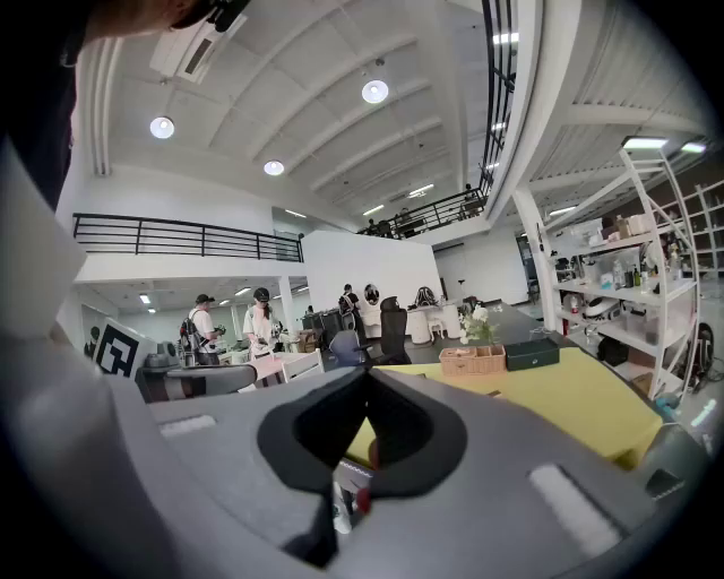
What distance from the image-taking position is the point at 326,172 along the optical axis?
17.183ft

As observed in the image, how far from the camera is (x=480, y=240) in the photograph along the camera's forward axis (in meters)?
4.966

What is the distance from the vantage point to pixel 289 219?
5580 millimetres

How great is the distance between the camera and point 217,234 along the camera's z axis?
332.1 centimetres

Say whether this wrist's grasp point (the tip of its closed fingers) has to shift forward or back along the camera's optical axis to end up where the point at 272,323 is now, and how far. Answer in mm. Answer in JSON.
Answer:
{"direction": "forward", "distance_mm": 1847}

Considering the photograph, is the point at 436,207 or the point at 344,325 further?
the point at 436,207

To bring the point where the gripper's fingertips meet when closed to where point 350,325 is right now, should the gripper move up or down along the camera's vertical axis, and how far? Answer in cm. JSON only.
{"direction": "down", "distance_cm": 92.3}

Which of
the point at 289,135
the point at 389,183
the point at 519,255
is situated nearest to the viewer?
the point at 289,135

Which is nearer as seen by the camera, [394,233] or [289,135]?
[289,135]

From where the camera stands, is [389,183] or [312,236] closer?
[312,236]

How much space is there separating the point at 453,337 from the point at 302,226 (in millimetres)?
5962

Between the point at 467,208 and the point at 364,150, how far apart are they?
364.8 cm

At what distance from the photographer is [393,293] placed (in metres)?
3.883

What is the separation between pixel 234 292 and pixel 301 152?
4.811m

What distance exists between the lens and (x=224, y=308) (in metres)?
4.976

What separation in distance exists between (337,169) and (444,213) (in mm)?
3813

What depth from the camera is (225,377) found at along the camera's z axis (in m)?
0.135

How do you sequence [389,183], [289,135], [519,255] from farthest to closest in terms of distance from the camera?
[389,183] > [519,255] > [289,135]

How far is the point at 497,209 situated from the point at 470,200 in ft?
5.005

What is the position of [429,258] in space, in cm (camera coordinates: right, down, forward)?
(141.8, -59.5, 364.4)

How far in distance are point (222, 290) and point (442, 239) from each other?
22.062 feet

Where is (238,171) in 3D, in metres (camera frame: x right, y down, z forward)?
(-3.745, -3.348, 3.768)

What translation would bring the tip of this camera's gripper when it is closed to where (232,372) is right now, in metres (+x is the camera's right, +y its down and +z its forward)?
(-0.134, 0.040, 0.036)

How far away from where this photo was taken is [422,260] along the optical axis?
3.682 metres

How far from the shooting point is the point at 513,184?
6.693 feet

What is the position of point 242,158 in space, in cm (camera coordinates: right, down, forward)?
(-369.9, -380.3, 377.1)

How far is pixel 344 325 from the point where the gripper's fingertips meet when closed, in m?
4.129
